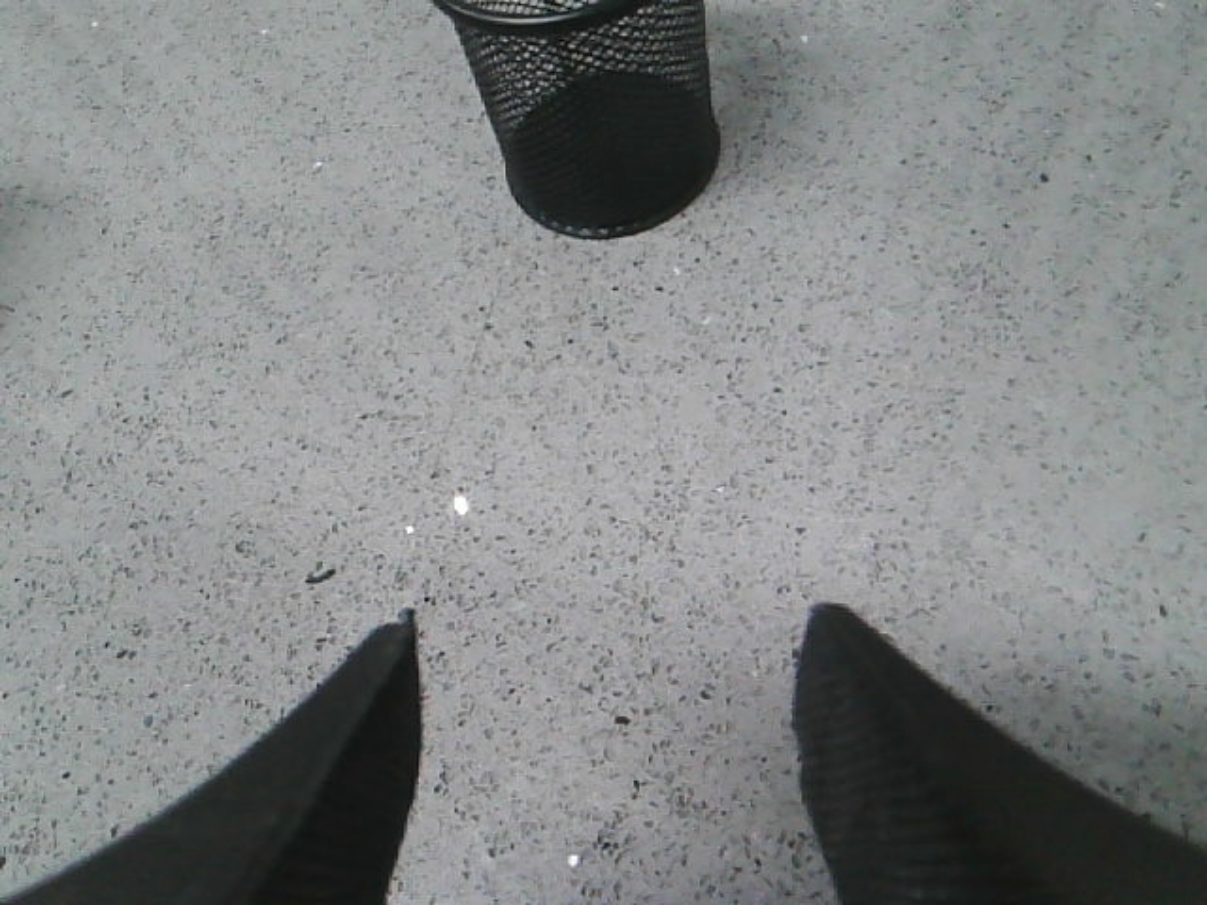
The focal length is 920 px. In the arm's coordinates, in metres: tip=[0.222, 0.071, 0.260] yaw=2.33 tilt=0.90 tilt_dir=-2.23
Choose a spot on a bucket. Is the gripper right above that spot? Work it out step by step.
Bucket: at (595, 115)
Going straight down, the gripper lands at: (725, 828)
Error right in the picture ≈ -0.017 m
Error up in the picture ≈ 0.205 m
Picture right, in the arm's axes = (cos(yaw), sin(yaw)) = (cos(2.33), sin(2.33)) = (-0.688, 0.725)
Picture up, in the arm's axes = (-sin(yaw), cos(yaw)) = (-0.725, -0.688)
Move = error right × picture right + error up × picture up = -0.017 × (-0.688, 0.725) + 0.205 × (-0.725, -0.688) = (-0.137, -0.153) m
Goal = tip + move = (0.222, 0.071) + (-0.137, -0.153) = (0.085, -0.082) m
Length of the move = √((-0.137)² + (-0.153)²) = 0.205 m
Lined up (within 0.02 m)? 0.205 ≥ 0.02, so no
